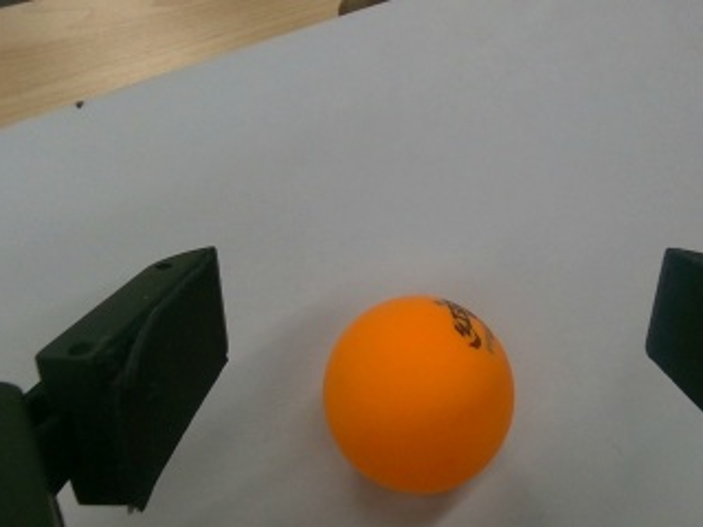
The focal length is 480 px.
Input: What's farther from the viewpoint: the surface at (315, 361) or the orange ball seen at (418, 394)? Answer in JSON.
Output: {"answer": "surface at (315, 361)"}
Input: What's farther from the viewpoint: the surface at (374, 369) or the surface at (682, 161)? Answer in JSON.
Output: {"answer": "surface at (682, 161)"}
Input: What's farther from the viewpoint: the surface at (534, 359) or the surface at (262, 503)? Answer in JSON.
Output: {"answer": "surface at (534, 359)"}
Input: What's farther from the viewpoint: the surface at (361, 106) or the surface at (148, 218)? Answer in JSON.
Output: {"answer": "surface at (361, 106)"}
